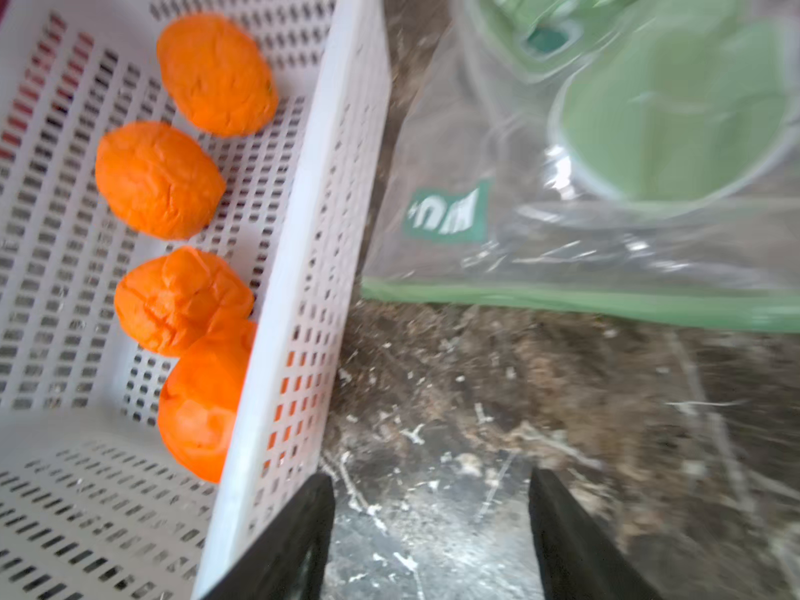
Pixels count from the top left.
Moving sideways at a steady speed, the white basket @ (83, 517) would exit the picture quickest by heading which way, right or left?
left

If this photo were flipped left to right, which half would the orange @ (160, 182) appear in, right or left?
right

